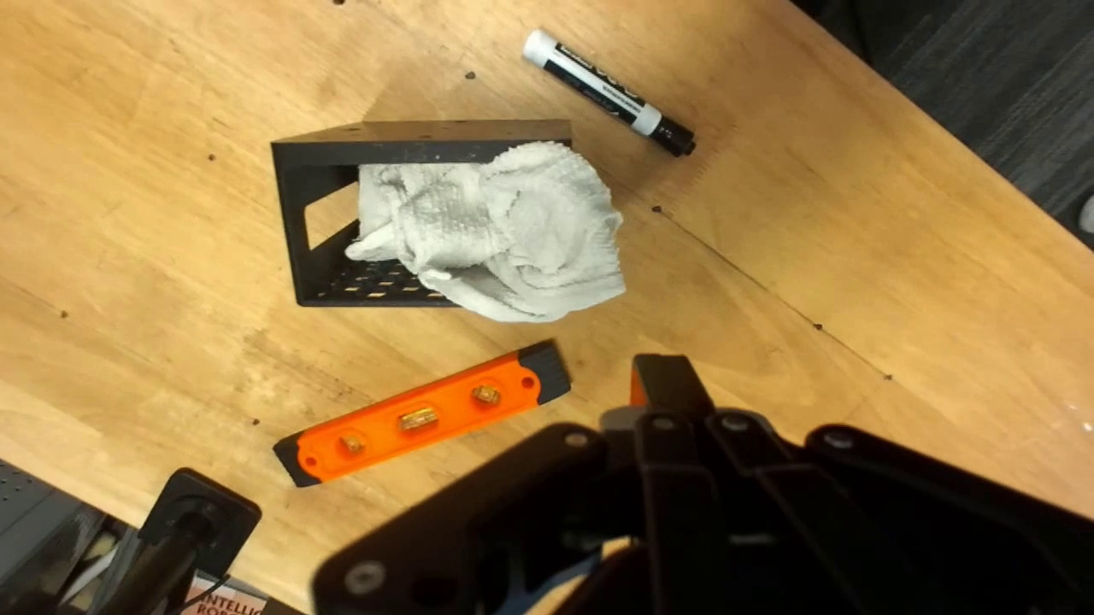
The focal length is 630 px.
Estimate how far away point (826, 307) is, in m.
0.438
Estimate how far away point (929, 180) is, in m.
0.405
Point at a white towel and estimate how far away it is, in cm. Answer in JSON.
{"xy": [547, 227], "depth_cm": 26.3}
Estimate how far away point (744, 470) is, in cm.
11.0
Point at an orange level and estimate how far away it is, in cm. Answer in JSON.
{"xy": [420, 418], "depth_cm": 46.3}
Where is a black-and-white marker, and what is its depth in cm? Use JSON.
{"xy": [608, 92], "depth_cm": 37.5}
